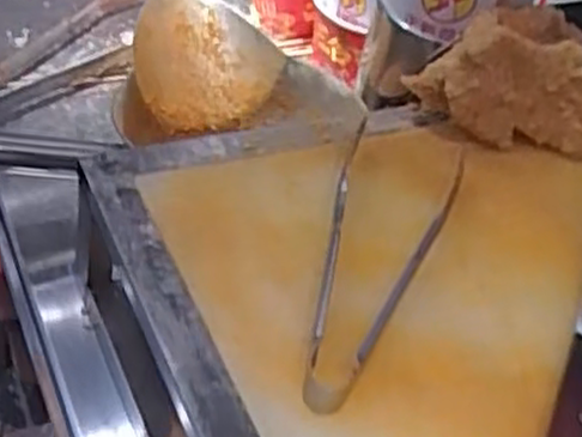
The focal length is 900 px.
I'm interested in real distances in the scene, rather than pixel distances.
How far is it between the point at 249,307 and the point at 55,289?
0.961ft

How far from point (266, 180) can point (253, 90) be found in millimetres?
220

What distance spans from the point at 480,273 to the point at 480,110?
0.461 feet

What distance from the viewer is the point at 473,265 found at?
58.2cm

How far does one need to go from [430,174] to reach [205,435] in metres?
0.275

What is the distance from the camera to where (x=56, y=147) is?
674 millimetres

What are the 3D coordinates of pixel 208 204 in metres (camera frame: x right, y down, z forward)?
(-0.055, -0.010, 0.594)

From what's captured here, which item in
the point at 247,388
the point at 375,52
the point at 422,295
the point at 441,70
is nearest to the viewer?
the point at 247,388

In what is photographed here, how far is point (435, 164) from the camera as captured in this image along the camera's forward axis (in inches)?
25.80

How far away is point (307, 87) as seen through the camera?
0.809 meters

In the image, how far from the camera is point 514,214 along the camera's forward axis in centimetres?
62.3

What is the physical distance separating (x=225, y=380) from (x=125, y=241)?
0.117 meters

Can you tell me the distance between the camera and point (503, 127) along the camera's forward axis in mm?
671

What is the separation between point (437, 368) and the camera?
0.523 metres

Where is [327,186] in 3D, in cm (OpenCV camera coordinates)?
(2.4, -2.2, 61.6)

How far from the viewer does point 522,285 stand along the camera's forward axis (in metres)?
0.574

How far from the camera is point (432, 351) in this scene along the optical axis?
0.532 m

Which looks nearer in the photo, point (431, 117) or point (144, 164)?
point (144, 164)

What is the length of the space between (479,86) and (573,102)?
0.274 feet

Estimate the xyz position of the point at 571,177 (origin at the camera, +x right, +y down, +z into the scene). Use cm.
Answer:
(20.4, -3.0, 67.3)

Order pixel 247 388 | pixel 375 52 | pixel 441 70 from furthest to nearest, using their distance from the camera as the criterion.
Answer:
pixel 375 52 → pixel 441 70 → pixel 247 388

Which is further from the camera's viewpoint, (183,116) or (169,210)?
(183,116)

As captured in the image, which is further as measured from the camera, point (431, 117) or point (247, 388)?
point (431, 117)
